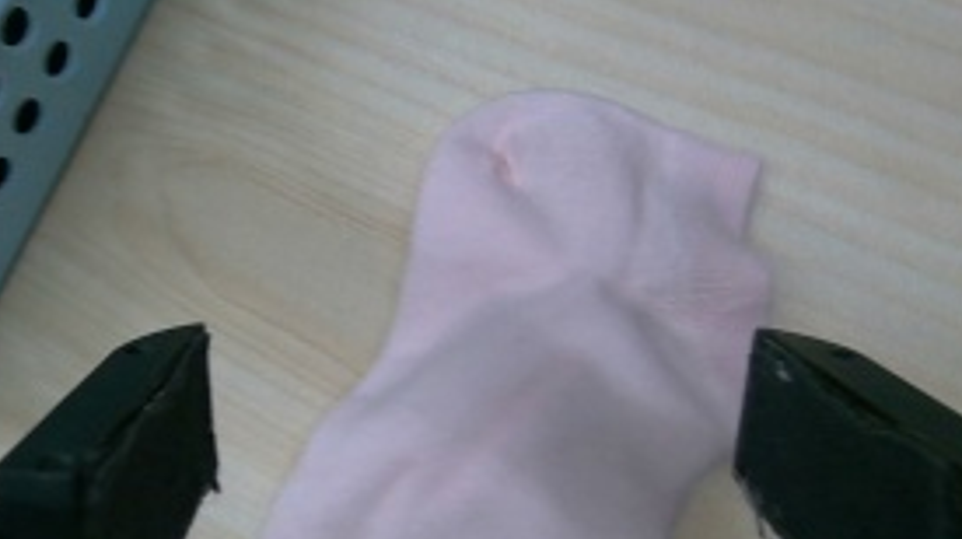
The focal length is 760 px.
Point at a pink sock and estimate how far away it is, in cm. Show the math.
Position in the image: (505, 463)
Edge pixels: (366, 382), (669, 520)
Apparent size = √((669 - 366)² + (520 - 382)²) = 333 px
Actual size ≈ 7.4 cm
Distance from the camera = focal length · actual size / apparent size = 760 · 7.4 / 333 = 16.9 cm
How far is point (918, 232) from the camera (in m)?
0.17
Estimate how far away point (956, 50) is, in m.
0.17
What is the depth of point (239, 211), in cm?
18.7
